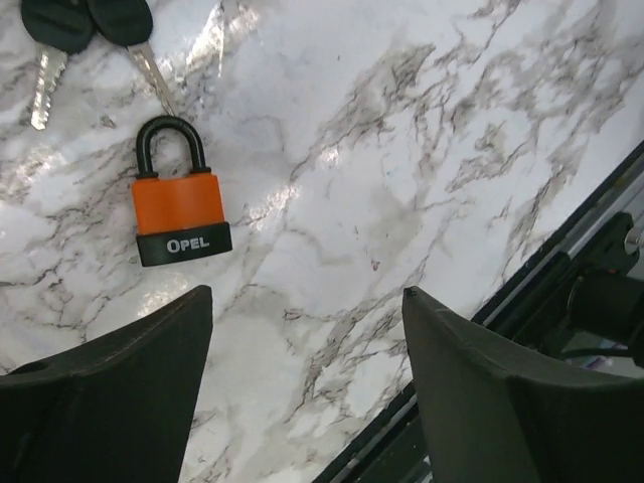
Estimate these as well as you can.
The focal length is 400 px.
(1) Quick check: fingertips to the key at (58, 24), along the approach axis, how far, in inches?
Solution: 4.0
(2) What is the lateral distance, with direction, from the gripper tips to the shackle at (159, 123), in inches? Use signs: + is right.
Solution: -3.0
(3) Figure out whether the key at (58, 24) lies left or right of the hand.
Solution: left
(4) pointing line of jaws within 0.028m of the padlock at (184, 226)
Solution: nope
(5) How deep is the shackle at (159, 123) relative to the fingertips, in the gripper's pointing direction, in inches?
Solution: 3.6
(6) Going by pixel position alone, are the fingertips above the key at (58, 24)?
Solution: nope
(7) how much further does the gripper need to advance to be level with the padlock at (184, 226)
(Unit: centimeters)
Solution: 5.2
